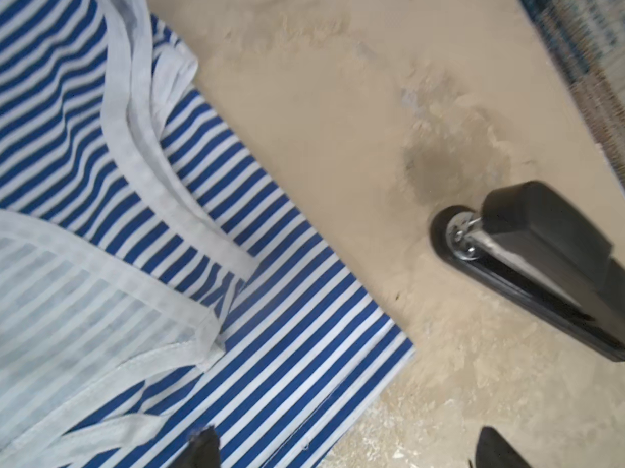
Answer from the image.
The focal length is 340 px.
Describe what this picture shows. A blue and white striped cloth item with pale straps or trim lies on a worn beige surface next to a black stapler, with part of a woven textile in the top right corner.
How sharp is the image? Slightly soft and grainy
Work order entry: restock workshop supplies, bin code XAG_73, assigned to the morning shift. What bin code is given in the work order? The bin code is XAG_73.
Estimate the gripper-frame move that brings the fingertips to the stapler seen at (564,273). Right by 4.2 in, up by 0.3 in and forward by 3.5 in
